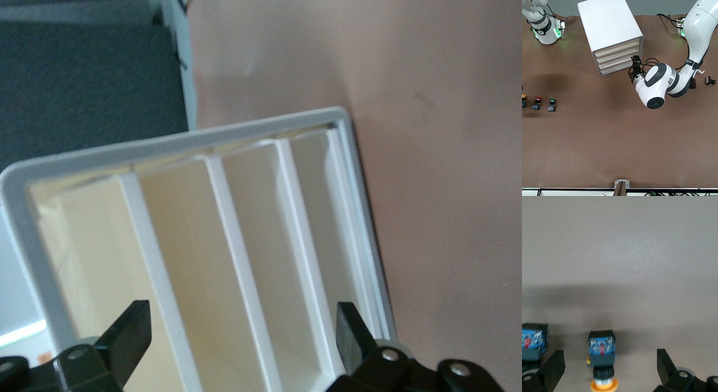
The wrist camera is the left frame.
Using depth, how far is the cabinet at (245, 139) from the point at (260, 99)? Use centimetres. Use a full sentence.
The distance of the cabinet at (245, 139) from the point at (260, 99) is about 21.7cm.

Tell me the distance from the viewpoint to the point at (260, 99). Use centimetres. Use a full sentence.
The point at (260, 99) lies at roughly 45.7cm from the camera.

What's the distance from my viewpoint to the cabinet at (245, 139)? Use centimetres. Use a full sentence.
The camera sees the cabinet at (245, 139) at a depth of 26.2cm.

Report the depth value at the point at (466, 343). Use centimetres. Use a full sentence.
In camera coordinates, the point at (466, 343) has a depth of 27.9cm.

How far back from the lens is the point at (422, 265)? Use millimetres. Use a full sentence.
The range from the camera to the point at (422, 265) is 297mm.

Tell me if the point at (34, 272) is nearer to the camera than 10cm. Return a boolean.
False

